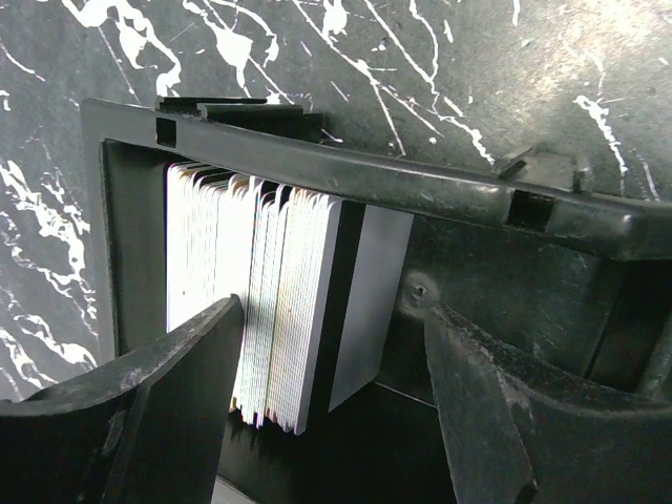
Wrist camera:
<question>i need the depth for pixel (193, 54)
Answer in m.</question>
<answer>0.202 meters</answer>
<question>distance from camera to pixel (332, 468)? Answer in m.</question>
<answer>0.154 meters</answer>
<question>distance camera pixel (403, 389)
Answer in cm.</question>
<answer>19.5 centimeters</answer>
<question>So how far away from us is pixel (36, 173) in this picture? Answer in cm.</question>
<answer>28.0 centimeters</answer>
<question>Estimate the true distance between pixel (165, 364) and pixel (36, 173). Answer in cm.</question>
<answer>25.3 centimeters</answer>
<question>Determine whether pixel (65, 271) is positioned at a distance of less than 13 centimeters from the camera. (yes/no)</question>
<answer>no</answer>
